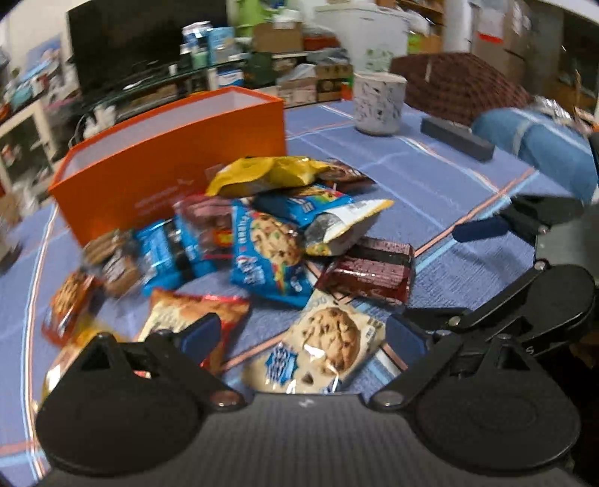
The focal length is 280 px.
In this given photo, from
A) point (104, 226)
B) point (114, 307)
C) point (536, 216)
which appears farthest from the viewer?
point (104, 226)

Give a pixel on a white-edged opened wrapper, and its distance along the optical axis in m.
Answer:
(337,229), 0.197 m

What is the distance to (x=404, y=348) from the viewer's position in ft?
0.36

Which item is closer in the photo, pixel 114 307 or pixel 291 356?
pixel 291 356

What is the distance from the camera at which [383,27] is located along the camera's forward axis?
1.44 meters

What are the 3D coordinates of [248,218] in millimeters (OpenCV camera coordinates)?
(-48, -24, 216)

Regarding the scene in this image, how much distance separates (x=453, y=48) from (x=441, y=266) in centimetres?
408.8

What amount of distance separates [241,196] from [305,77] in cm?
154.8

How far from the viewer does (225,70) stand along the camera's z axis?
4.186ft

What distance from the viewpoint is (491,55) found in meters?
2.50

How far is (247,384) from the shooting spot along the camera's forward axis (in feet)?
0.54

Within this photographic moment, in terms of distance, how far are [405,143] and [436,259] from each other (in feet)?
0.90

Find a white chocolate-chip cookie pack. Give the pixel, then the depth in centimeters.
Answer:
(322, 347), 16.6 centimeters

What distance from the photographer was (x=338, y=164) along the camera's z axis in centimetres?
33.8

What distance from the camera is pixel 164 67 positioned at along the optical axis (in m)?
1.21

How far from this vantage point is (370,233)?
0.27 metres

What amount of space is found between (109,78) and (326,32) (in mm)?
1385

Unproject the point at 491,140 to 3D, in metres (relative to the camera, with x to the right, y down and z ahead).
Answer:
(0.597, -0.352, 0.718)

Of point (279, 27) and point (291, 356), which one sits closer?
point (291, 356)
